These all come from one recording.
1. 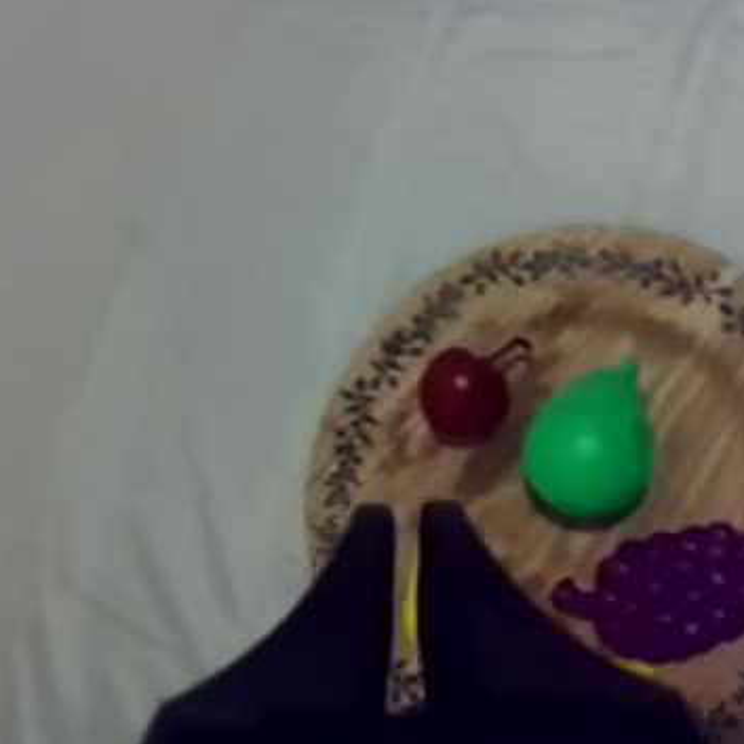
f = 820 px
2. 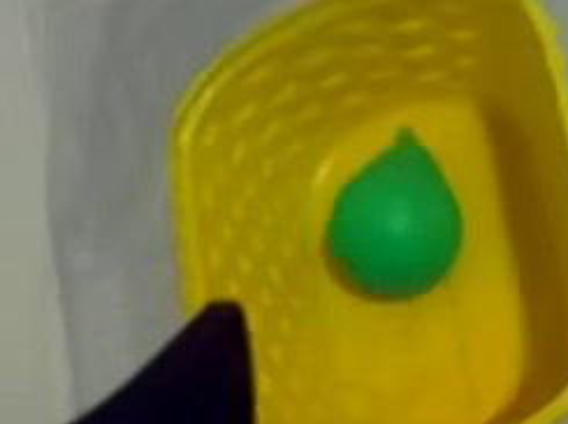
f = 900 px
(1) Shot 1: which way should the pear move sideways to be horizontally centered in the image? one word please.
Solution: Left.
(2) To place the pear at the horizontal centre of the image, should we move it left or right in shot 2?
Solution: Left.
